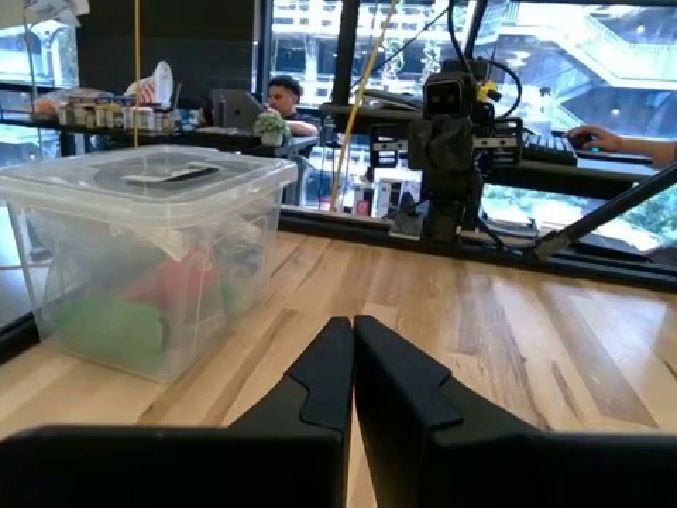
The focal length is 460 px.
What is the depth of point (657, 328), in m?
0.526
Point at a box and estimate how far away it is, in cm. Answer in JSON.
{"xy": [150, 218], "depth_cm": 33.0}
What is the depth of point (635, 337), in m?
0.502
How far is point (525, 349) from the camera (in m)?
0.465
